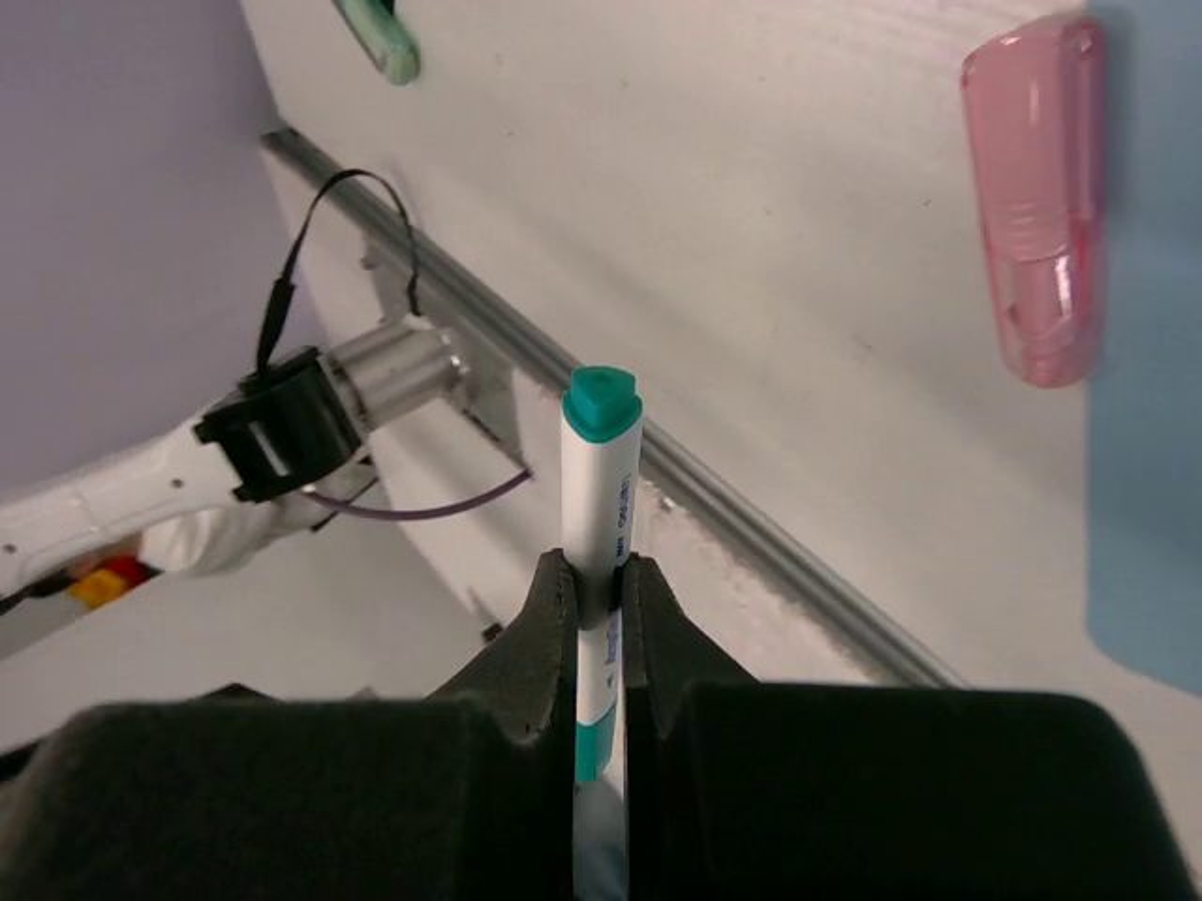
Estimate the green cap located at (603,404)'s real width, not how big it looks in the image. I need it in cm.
1.2 cm
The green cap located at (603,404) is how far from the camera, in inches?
4.3 in
